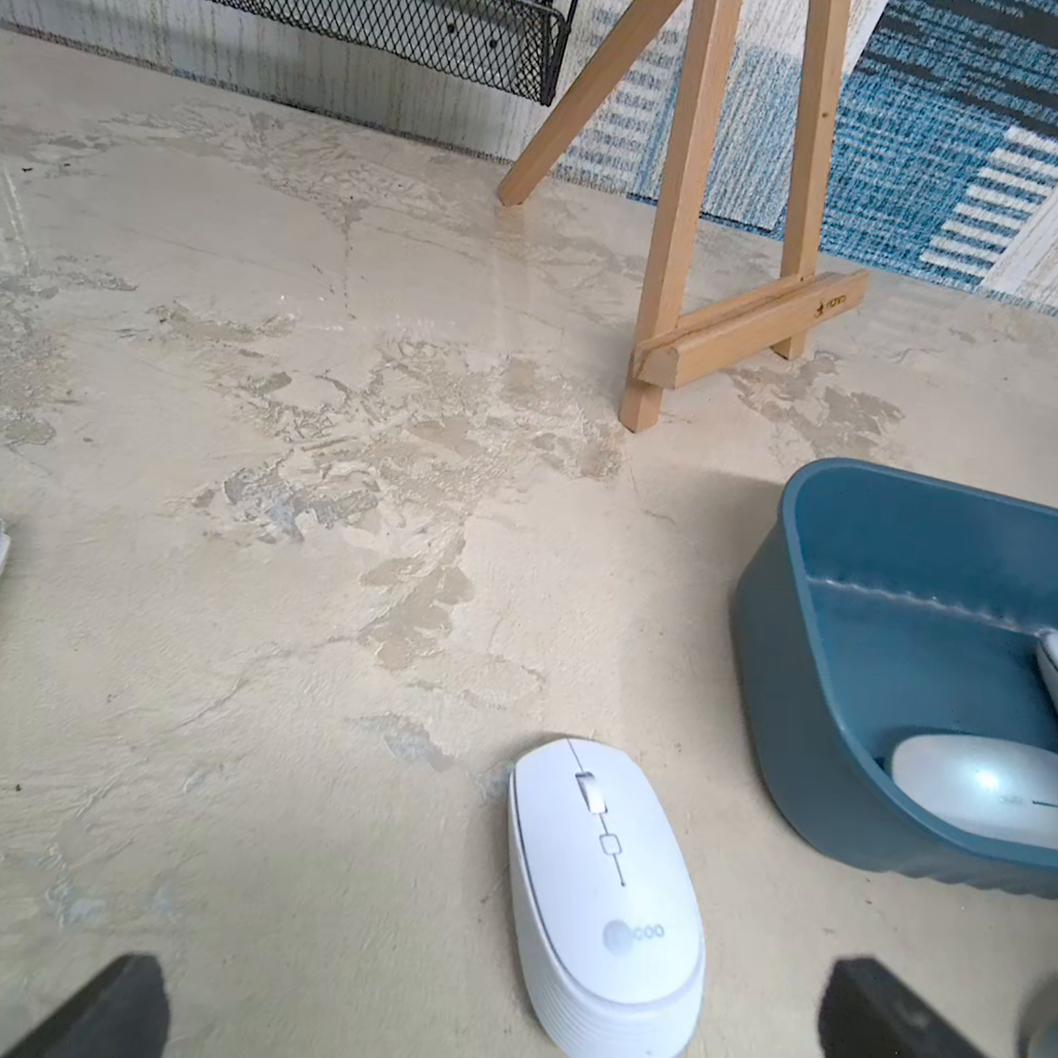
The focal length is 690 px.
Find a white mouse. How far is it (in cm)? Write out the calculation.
Location: (607, 909)
Endpoints: (516, 920), (692, 889)
Span in the image = √((692 - 516)² + (920 - 889)²) = 179 px
Real span ≈ 5.7 cm
Distance from the camera = focal length × real span / span in the image = 690 × 5.7 / 179 = 22.0 cm
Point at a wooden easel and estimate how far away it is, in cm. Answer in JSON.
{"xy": [689, 346], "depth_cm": 33.3}
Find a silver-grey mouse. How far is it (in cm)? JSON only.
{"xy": [998, 788], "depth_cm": 27.4}
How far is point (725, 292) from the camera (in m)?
0.482
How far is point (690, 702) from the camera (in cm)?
29.4
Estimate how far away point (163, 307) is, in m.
0.345
